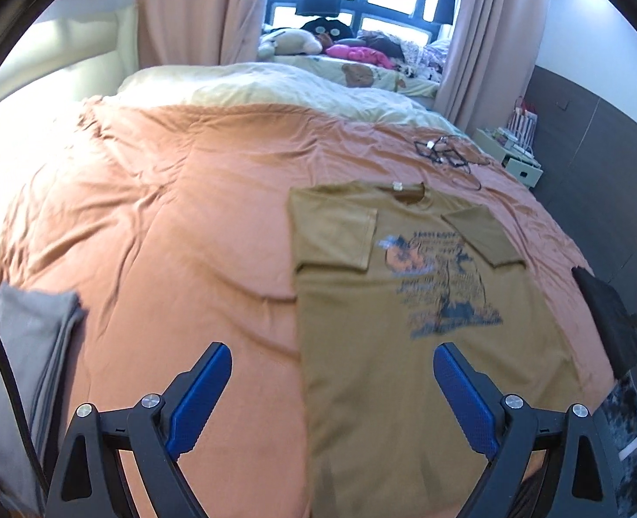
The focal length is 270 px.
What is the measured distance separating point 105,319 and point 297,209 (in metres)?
0.400

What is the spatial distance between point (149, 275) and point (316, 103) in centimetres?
81.2

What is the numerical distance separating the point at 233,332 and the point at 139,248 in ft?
0.829

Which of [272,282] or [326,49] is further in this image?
[326,49]

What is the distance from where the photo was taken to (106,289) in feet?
1.078

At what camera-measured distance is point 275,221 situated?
0.495 meters

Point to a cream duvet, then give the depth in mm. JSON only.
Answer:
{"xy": [263, 93], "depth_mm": 776}

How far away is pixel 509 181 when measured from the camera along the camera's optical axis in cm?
82.3

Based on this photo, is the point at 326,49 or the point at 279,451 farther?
the point at 326,49

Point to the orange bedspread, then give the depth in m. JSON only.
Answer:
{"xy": [176, 237], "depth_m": 0.430}

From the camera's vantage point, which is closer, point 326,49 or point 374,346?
point 374,346

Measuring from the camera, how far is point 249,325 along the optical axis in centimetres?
33.3

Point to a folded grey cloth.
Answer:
(19, 359)

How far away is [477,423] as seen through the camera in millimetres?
62

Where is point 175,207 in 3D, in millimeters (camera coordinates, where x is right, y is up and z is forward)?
(-296, 108, 489)

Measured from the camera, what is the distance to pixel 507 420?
0.054 meters

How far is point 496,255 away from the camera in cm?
49.2

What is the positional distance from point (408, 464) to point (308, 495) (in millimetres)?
116

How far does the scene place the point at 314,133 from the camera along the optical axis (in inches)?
30.51

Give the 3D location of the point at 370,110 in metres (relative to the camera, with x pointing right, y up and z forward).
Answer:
(0.200, 0.589, 0.928)

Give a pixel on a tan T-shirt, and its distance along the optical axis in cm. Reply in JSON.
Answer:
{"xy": [415, 359], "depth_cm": 31.9}
